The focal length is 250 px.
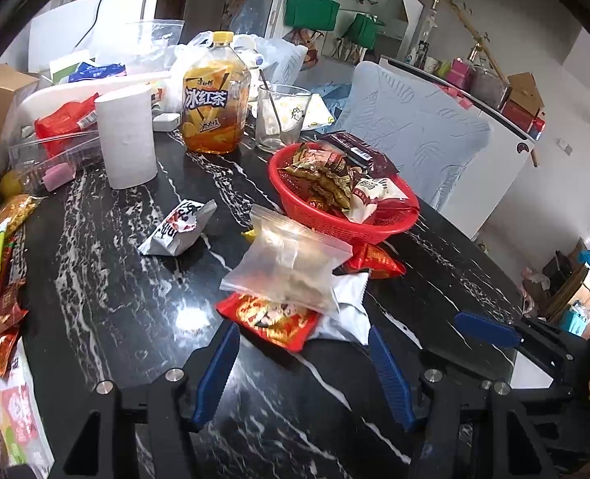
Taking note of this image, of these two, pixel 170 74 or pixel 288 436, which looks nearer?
pixel 288 436

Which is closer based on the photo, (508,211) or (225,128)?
(225,128)

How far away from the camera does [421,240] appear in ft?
1.060

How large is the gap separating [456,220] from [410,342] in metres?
1.642

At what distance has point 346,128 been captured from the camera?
27.62 inches

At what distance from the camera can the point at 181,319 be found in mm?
183

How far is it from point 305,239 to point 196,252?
114mm

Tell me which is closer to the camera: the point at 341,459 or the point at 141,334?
the point at 341,459

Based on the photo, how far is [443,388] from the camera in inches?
2.39

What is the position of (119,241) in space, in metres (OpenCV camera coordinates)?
(-0.187, -0.002, 0.223)

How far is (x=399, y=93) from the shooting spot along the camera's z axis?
0.602m

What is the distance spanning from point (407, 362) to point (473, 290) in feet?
0.921

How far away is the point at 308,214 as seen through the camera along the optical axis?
0.221m

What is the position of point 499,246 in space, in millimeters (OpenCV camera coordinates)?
(1920, 21, 1808)

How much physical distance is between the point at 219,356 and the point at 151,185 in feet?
0.953

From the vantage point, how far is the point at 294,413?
149 mm

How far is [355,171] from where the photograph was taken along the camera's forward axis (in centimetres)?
28.5

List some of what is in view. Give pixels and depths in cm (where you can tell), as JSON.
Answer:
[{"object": "glass", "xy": [280, 117]}, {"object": "red basket", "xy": [315, 216], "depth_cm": 21.9}, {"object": "silver packet", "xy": [177, 228], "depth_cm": 21.6}, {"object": "white packet", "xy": [348, 311], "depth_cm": 19.5}, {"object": "clear zip bag", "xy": [285, 261]}, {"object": "blue chair", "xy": [409, 134], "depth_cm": 60.3}]
